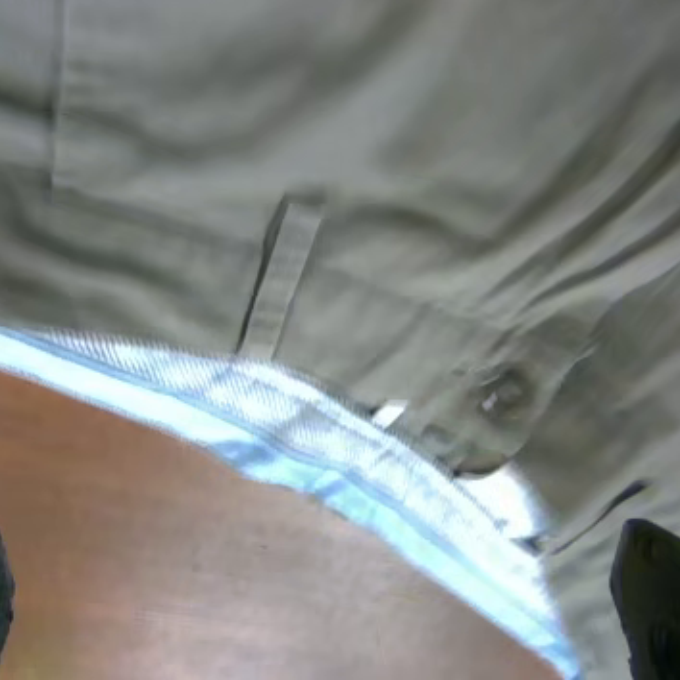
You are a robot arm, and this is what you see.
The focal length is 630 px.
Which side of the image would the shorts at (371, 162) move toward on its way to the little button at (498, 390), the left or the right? Right.
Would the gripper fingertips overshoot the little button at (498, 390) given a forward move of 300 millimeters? Yes.
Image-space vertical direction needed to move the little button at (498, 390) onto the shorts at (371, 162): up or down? Up.
